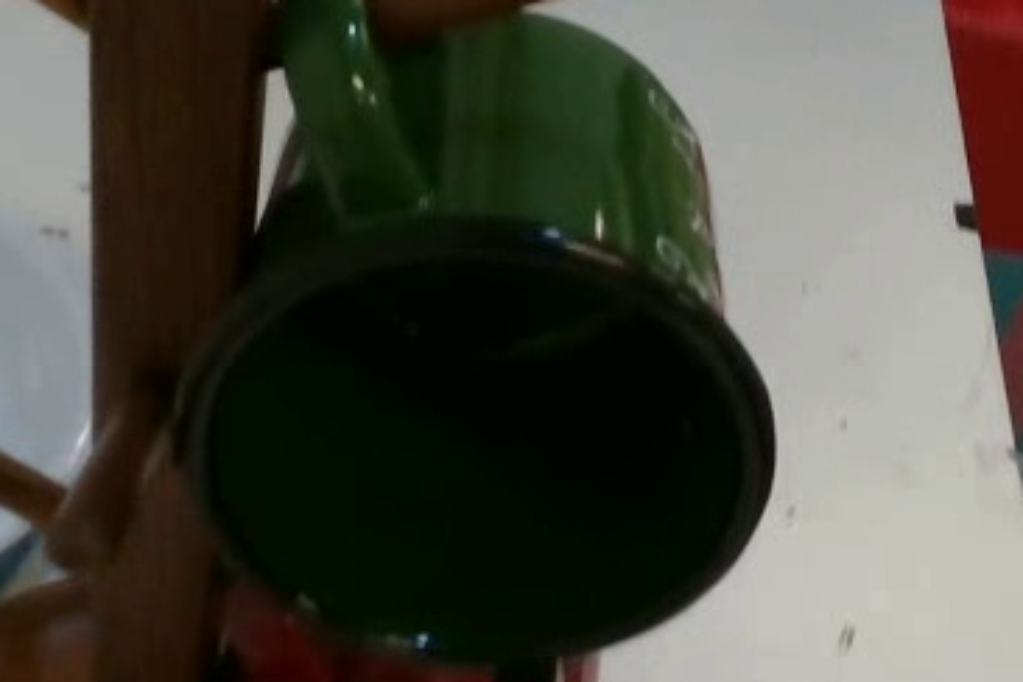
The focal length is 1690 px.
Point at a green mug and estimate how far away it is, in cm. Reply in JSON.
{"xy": [476, 412], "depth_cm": 30.7}
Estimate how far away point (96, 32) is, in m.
0.232
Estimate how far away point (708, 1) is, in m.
0.743
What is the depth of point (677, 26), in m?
0.725
